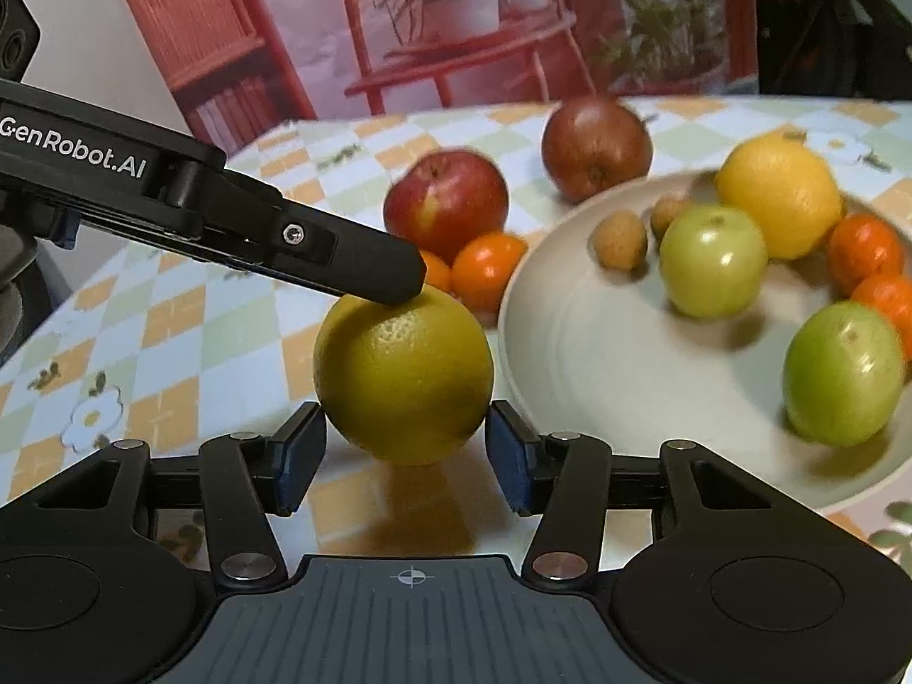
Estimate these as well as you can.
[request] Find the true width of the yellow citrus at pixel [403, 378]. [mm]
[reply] 48 millimeters.
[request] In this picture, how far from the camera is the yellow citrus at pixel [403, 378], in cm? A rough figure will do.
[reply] 13 centimeters.
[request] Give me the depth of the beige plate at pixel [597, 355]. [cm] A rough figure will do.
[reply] 21 centimeters.
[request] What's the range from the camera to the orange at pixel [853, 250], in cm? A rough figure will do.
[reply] 15 centimeters.
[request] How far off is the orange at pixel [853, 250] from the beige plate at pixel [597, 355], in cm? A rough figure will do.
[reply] 12 centimeters.
